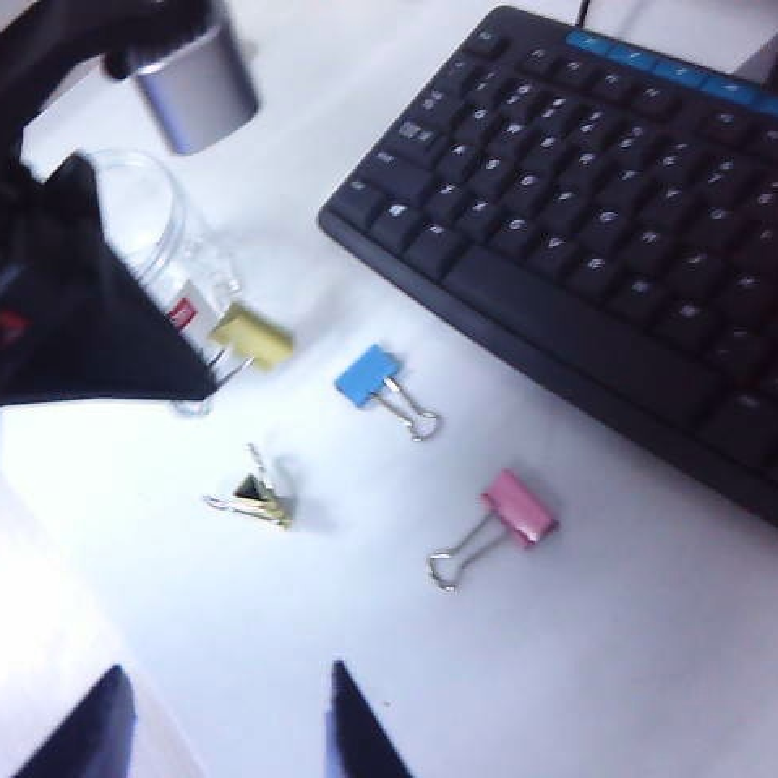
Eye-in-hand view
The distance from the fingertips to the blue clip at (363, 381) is 225 mm.
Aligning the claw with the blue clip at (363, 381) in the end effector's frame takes 31 mm right and 81 mm down.
